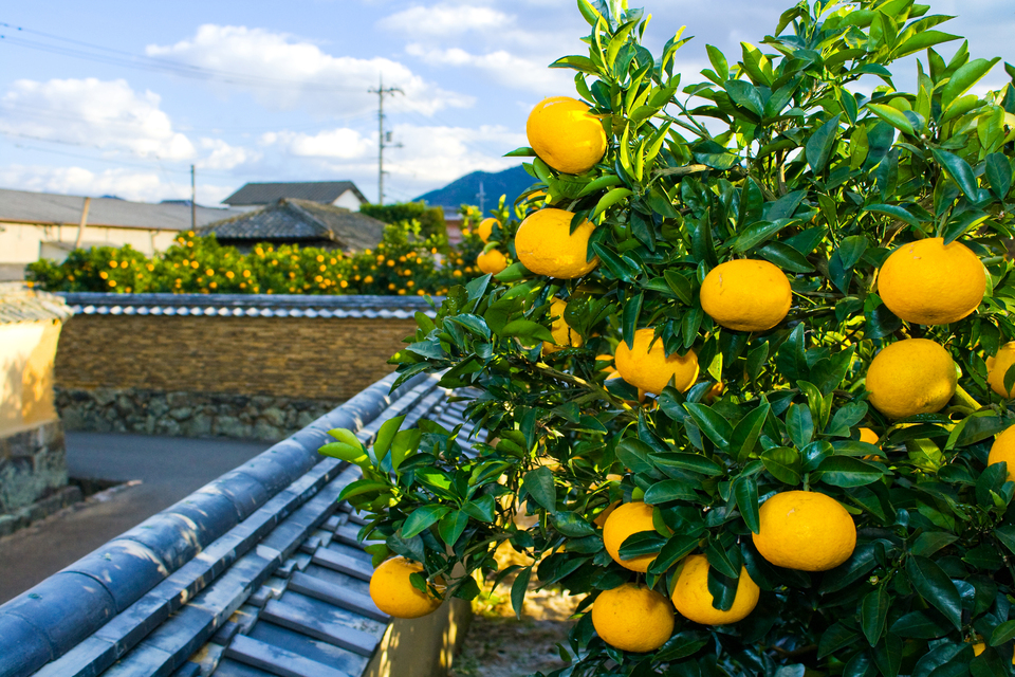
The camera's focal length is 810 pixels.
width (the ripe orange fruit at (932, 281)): 10.2 centimeters
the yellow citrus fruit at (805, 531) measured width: 8.8 centimeters
